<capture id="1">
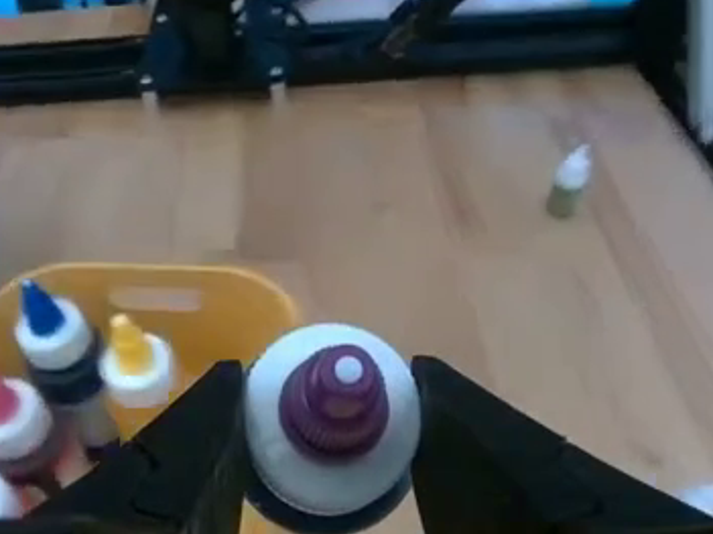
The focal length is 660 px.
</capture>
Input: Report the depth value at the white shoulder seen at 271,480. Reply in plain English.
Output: 9.0cm or so.
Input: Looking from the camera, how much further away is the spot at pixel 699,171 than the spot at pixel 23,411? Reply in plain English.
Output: The gap is 26.5cm.
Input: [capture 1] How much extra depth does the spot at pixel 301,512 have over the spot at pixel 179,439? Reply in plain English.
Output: Looks like 2.2cm.
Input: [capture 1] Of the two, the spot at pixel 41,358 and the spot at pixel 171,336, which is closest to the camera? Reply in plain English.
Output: It looks like the spot at pixel 41,358 is nearer.
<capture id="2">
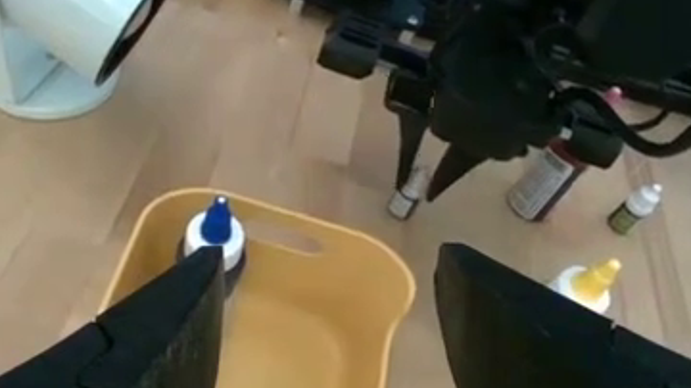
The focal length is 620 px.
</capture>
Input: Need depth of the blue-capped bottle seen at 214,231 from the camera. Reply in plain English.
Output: The blue-capped bottle seen at 214,231 sits about 28.3cm away.
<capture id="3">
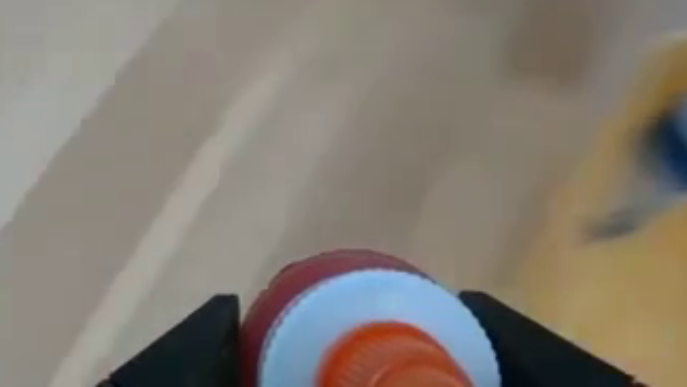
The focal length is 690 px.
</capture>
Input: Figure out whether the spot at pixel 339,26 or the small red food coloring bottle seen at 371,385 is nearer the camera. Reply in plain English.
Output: Closer: the small red food coloring bottle seen at 371,385
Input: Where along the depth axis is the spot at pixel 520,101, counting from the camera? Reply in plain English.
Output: Somewhere near 34.2cm.
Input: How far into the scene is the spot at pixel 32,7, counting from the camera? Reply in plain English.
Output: Around 29.5cm.
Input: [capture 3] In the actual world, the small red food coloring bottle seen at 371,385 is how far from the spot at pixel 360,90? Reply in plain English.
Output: approx 26.0cm
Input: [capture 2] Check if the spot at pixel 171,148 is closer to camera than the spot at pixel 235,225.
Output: No
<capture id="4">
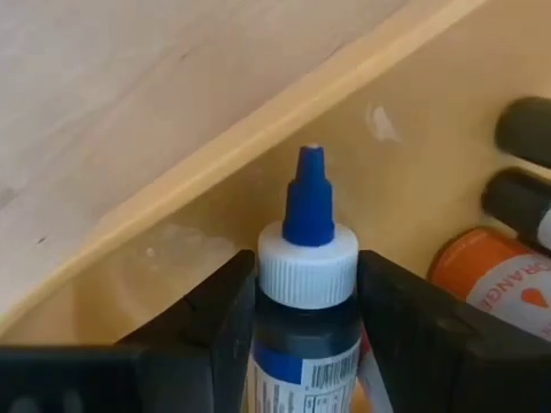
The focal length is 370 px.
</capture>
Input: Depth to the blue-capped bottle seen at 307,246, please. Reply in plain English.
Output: 9.3cm.
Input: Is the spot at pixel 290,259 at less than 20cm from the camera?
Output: Yes
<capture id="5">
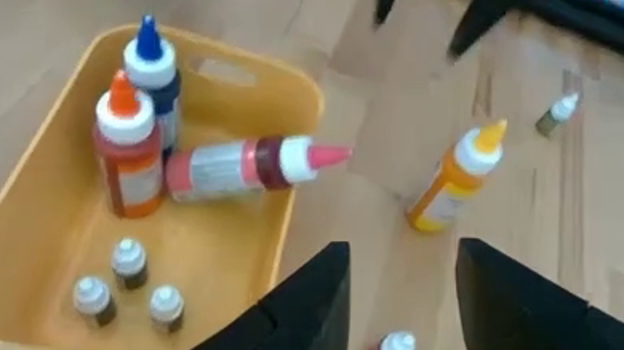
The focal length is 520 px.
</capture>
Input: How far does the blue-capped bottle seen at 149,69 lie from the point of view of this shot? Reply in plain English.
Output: The camera is 29.6cm from the blue-capped bottle seen at 149,69.
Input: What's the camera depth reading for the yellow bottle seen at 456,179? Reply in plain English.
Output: It's 33.8cm away.
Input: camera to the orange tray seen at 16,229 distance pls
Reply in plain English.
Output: It's roughly 27.0cm from the lens.
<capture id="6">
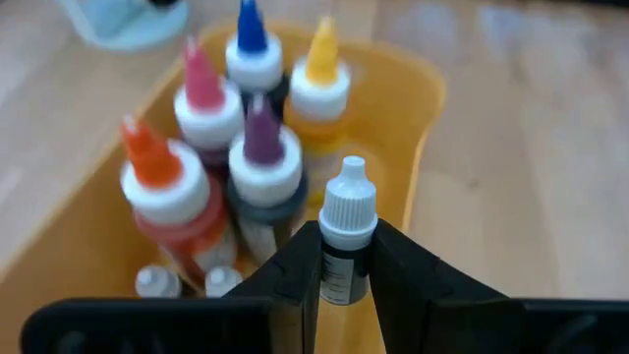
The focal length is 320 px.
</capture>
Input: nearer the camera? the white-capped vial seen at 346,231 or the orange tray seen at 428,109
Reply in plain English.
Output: I'd say the white-capped vial.
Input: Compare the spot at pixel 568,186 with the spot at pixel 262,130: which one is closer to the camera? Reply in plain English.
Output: I'd say the spot at pixel 262,130.
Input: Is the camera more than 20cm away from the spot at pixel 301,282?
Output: No
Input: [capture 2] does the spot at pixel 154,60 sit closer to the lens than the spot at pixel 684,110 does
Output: Yes
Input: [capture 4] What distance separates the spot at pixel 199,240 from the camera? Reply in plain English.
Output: Roughly 11.8cm.
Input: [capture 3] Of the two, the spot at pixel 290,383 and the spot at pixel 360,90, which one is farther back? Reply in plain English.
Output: Farther: the spot at pixel 360,90
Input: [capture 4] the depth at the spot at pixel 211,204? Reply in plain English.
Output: The camera is 11.4cm from the spot at pixel 211,204.
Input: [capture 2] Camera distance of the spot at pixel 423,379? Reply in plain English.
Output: That's 38.1cm.
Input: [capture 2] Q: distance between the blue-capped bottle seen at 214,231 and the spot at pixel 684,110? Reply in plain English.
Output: About 53.1cm apart.
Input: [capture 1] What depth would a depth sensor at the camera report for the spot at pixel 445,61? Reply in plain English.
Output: Around 56.6cm.
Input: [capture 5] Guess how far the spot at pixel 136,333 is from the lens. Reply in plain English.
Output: Maybe 30.9cm.
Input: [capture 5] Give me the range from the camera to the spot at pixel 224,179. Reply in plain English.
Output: The depth is 32.5cm.
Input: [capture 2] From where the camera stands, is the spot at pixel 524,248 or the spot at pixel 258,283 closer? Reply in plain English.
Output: That's the spot at pixel 258,283.
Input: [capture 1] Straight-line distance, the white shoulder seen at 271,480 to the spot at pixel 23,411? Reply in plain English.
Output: approx 17.8cm
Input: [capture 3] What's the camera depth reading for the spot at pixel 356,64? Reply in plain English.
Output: Approximately 32.6cm.
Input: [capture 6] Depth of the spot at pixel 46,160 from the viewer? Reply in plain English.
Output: 22.3cm.
